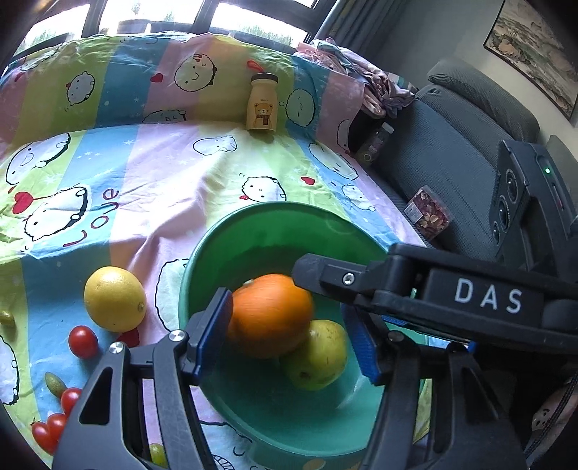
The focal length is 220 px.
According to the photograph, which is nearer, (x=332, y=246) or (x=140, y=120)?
(x=332, y=246)

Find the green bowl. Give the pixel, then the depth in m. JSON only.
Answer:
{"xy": [274, 208], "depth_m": 0.196}

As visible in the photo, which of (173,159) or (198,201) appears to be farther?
(173,159)

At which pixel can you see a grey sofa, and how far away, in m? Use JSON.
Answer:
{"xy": [451, 152], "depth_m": 0.532}

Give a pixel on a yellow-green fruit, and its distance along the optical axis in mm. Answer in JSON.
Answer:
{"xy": [318, 354], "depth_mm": 138}

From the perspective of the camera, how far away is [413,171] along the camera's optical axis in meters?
0.573

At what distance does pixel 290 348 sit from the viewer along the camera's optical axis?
130 millimetres

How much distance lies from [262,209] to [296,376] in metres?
0.137

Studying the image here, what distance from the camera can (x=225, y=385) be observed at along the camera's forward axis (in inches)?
5.04

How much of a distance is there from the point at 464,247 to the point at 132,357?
2.263 ft

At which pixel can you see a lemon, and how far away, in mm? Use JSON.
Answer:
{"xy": [115, 299], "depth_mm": 116}

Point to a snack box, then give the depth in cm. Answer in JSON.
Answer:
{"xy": [428, 213], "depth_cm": 49.8}

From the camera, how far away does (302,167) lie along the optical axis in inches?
16.59

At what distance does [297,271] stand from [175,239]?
0.141 metres

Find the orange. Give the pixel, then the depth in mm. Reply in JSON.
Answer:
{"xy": [271, 314], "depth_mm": 121}

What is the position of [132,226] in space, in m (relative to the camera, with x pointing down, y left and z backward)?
(-0.010, 0.154, -0.176)

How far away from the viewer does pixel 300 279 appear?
0.364 ft

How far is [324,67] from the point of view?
505 millimetres

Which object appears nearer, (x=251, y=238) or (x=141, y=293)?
(x=141, y=293)

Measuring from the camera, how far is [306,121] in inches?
22.22

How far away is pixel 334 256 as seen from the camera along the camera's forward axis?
0.244 m

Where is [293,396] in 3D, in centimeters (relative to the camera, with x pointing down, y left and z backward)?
(12.9, -0.3, -14.6)

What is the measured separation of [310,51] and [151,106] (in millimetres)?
519
